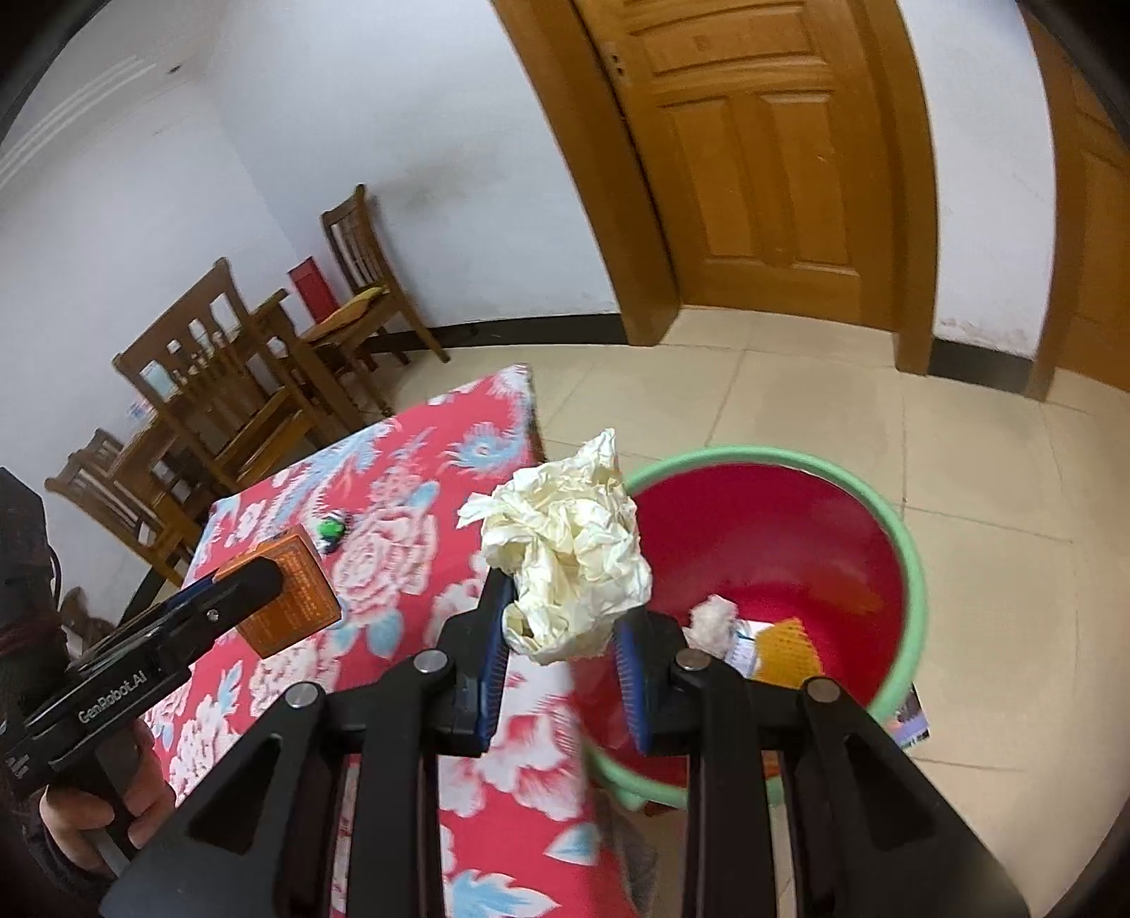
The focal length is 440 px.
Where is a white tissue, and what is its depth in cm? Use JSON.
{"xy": [558, 527], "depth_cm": 11.5}
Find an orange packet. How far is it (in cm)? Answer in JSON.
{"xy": [308, 606], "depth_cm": 16.5}
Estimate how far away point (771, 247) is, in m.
1.126
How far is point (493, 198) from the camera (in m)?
1.254
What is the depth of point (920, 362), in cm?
86.1
